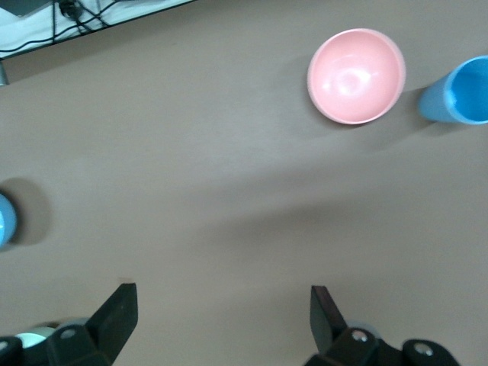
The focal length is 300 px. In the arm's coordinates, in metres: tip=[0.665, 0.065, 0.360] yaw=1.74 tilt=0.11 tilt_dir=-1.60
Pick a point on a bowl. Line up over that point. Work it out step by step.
Bowl: at (356, 70)
Where the gripper would land: (260, 199)
Gap right in the image ~ 0.152 m
Gap up in the image ~ 0.208 m
Image right, in the arm's axes = (cos(yaw), sin(yaw)) = (cos(1.74), sin(1.74)) = (-0.168, 0.986)
Image up, in the arm's axes = (-sin(yaw), cos(yaw)) = (-0.986, -0.168)
Move = gap right * image right + gap up * image up = 0.152 * (-0.168, 0.986) + 0.208 * (-0.986, -0.168) = (-0.231, 0.115) m
Goal = tip + move = (0.665, 0.065) + (-0.231, 0.115) = (0.434, 0.180) m
Distance to move = sqrt((-0.231)**2 + 0.115**2) = 0.258 m
Lined up before the move (within 0.02 m)? 0.258 >= 0.02, so no
